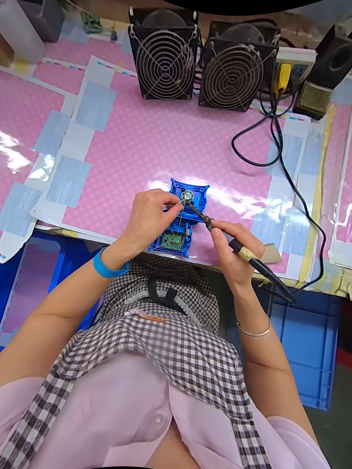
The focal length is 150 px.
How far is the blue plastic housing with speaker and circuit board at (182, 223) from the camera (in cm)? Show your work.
Endpoints: (191, 185), (168, 253)
Physical size ≈ 15.1 cm
Apparent size = √((191 - 168)² + (253 - 185)²) = 72 px
Depth = focal length · physical size / apparent size = 150 · 15.1 / 72 = 31.5 cm
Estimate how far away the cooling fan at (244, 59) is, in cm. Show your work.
Endpoints: (240, 22), (240, 111)
Physical size ≈ 17.9 cm
Apparent size = 111 - 22 = 89 px
Depth = focal length · physical size / apparent size = 150 · 17.9 / 89 = 30.2 cm
